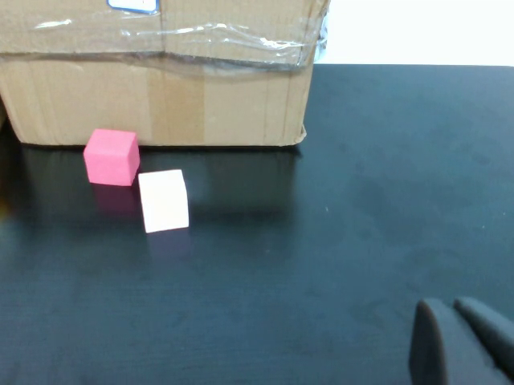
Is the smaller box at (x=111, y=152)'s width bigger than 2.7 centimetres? Yes.
